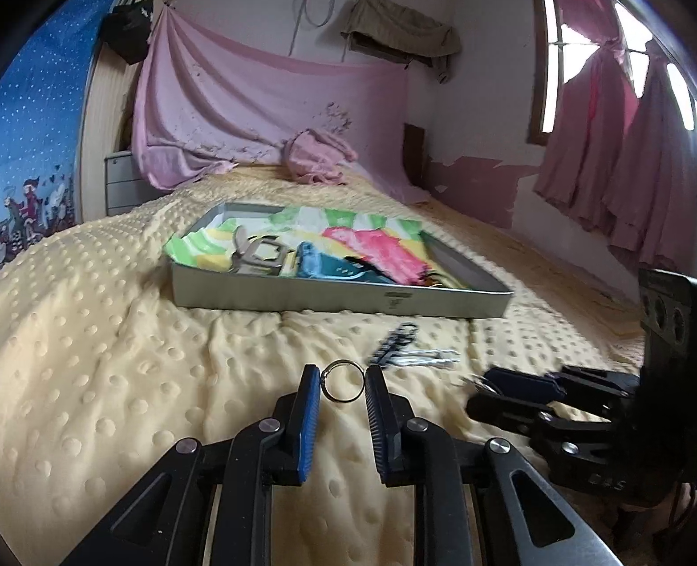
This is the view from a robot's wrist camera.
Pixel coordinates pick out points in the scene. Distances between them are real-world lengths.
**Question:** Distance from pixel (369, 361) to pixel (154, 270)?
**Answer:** around 0.203 metres

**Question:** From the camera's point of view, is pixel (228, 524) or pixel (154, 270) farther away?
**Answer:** pixel (154, 270)

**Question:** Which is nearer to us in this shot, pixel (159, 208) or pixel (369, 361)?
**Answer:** pixel (369, 361)

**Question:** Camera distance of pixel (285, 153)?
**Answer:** around 1.198 metres

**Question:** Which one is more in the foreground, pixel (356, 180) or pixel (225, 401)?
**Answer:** pixel (225, 401)

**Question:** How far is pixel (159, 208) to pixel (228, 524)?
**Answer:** around 0.521 metres

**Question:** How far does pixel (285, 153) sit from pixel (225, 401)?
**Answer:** around 1.305 metres

